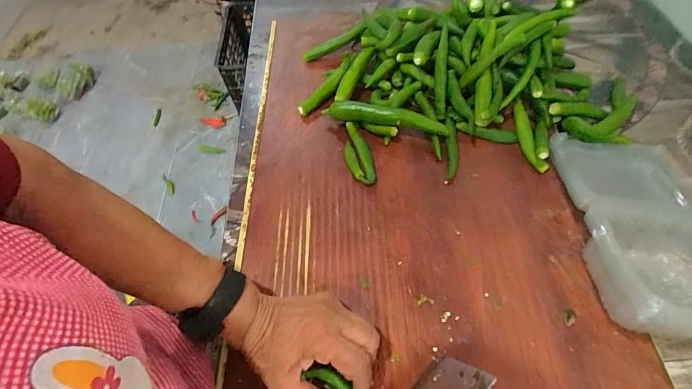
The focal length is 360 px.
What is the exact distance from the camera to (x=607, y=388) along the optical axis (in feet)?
1.014

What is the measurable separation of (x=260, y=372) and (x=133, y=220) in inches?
6.25

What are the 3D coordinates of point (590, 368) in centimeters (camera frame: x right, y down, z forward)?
(21.8, 15.5, 31.8)

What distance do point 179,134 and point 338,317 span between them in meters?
1.579

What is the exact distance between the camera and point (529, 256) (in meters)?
0.385

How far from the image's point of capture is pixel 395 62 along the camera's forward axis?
53.2cm

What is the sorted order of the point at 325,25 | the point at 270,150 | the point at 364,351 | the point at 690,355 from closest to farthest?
1. the point at 364,351
2. the point at 690,355
3. the point at 270,150
4. the point at 325,25

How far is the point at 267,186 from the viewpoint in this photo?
18.33 inches

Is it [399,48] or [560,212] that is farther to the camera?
[399,48]

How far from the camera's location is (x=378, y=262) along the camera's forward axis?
393 millimetres

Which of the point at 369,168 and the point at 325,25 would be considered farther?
the point at 325,25

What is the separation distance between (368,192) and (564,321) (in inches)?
9.58

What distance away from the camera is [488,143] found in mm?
476

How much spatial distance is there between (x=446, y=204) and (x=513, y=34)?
25.5cm

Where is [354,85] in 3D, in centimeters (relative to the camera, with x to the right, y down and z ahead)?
(1.3, -16.5, 54.3)

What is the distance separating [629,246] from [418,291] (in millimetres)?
212

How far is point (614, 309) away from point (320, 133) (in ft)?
1.264

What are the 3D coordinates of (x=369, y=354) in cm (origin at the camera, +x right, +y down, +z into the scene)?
(2.0, 13.5, 30.0)

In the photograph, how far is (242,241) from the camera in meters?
0.426

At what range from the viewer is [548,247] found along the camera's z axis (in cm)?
38.8

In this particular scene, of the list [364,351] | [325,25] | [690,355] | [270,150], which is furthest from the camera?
[325,25]

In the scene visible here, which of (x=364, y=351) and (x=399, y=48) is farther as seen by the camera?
(x=399, y=48)

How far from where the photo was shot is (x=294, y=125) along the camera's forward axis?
1.718ft
